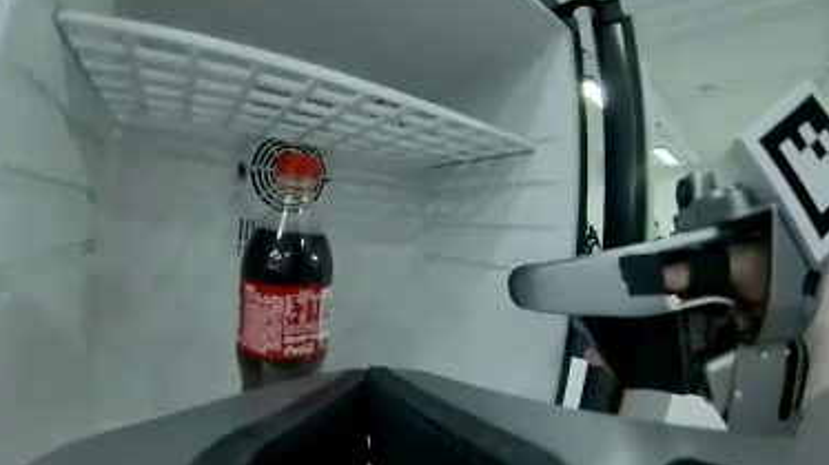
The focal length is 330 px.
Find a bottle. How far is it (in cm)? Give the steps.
Position in the image: (284, 291)
Edges: (242, 269), (331, 272)
Size in the image = sqrt((331 - 242)^2 + (272 - 269)^2) = 89 px
Actual size: about 5.6 cm
Distance = focal length * actual size / size in the image = 330 * 5.6 / 89 = 20.8 cm
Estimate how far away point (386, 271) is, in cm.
40.6
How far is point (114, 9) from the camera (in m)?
0.185
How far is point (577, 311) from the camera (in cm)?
14.2
